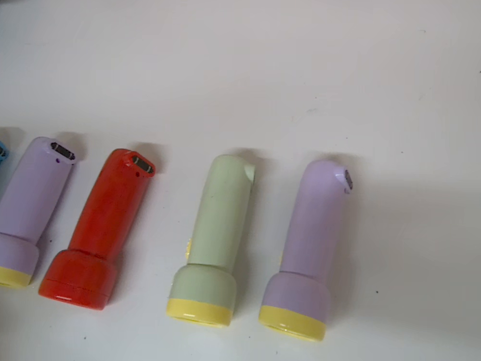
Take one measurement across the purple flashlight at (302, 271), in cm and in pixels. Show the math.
Real size ≈ 12.3 cm
Edges: (290, 334), (324, 160)
Size in the image = √((324 - 290)² + (334 - 160)²) = 177 px
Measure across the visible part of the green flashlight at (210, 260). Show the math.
Real size ≈ 12.3 cm
Edges: (197, 322), (233, 155)
Size in the image = √((233 - 197)² + (322 - 155)²) = 171 px
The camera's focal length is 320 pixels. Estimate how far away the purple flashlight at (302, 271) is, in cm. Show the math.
Distance = focal length · real size / size in the image = 320 · 12.3 / 177 = 22.2 cm
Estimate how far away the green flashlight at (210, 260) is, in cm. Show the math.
Distance = focal length · real size / size in the image = 320 · 12.3 / 171 = 23.0 cm
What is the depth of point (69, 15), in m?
0.401
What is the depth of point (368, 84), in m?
0.306
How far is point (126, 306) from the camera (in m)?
0.261
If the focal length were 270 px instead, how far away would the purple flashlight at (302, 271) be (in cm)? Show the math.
Distance = focal length · real size / size in the image = 270 · 12.3 / 177 = 18.8 cm
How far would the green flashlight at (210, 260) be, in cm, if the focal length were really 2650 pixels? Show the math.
Distance = focal length · real size / size in the image = 2650 · 12.3 / 171 = 190.6 cm
